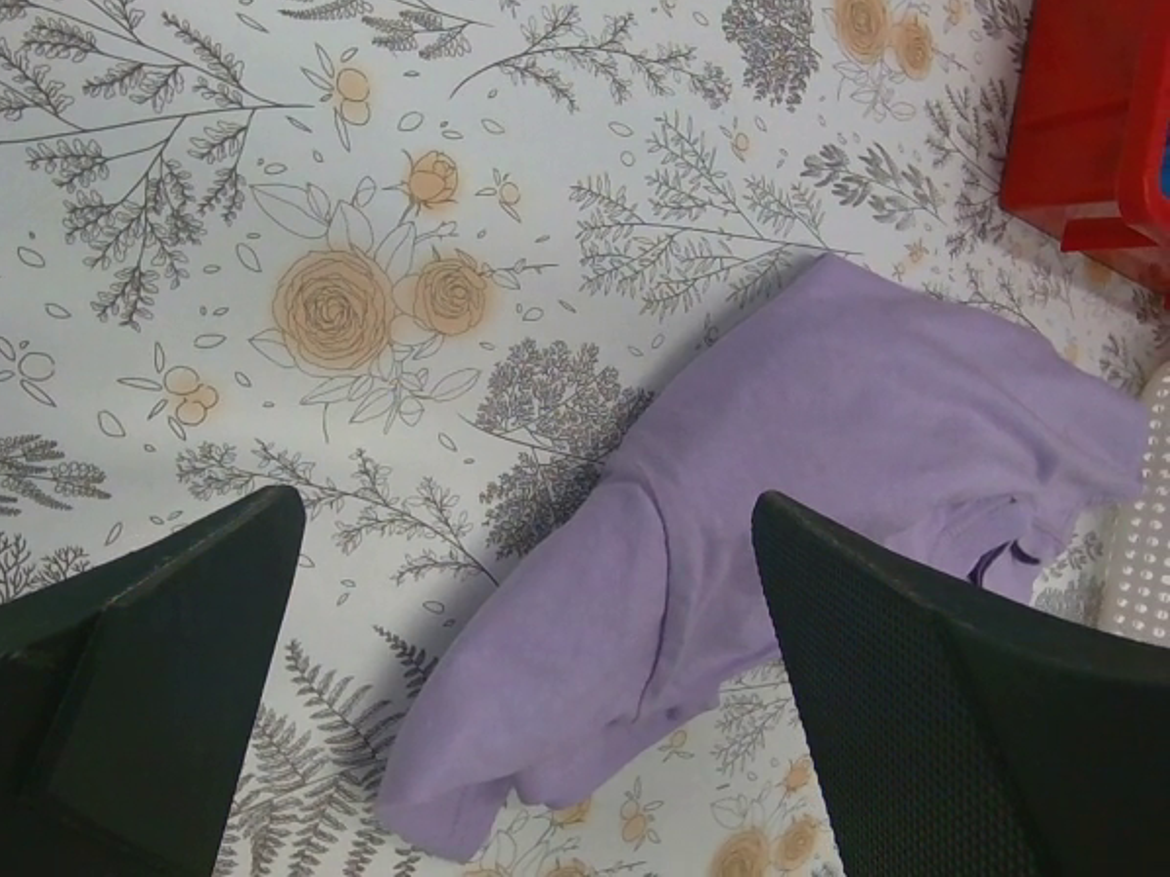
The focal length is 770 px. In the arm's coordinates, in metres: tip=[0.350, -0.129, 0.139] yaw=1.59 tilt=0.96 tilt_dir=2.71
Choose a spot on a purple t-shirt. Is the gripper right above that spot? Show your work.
Purple t-shirt: pixel (910, 415)
Spot straight below the gripper: (332, 452)
Gap right in the picture: about 0.236 m
Gap up in the picture: about 0.008 m
Picture right, in the arm's axes = (cos(yaw), sin(yaw)) = (cos(1.59), sin(1.59)) = (-0.019, 1.000)
Picture up, in the arm's axes = (-sin(yaw), cos(yaw)) = (-1.000, -0.019)
Move = gap right * picture right + gap up * picture up = 0.236 * (-0.019, 1.000) + 0.008 * (-1.000, -0.019) = (-0.012, 0.236) m
Goal = tip + move = (0.350, -0.129) + (-0.012, 0.236) = (0.338, 0.107) m
Length of the move = sqrt((-0.012)^2 + 0.236^2) = 0.236 m
Lined up (within 0.02 m)? 0.236 >= 0.02, so no
